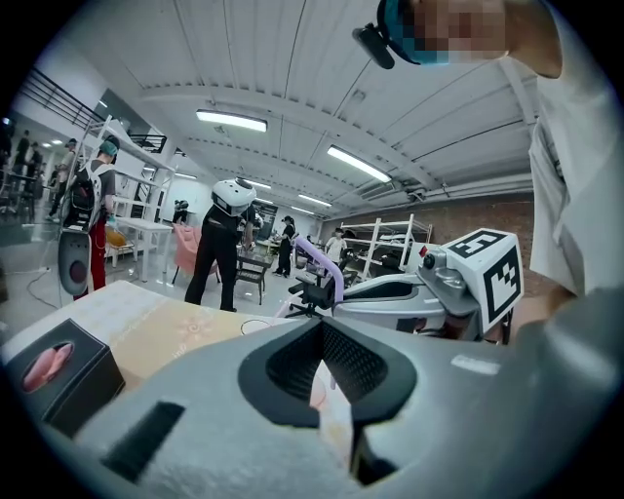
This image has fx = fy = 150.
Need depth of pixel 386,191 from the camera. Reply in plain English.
The depth of pixel 386,191 is 3.08 metres.
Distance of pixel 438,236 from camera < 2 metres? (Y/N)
N
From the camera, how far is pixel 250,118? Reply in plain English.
Measured from the camera, pixel 250,118 is 1.62 metres away.
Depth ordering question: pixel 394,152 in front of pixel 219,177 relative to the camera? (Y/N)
Y
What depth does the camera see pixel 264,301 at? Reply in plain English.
The camera sees pixel 264,301 at a depth of 2.18 metres.
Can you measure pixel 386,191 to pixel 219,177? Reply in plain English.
Measured in 3D, the distance from pixel 386,191 to pixel 219,177 is 5.74 metres.
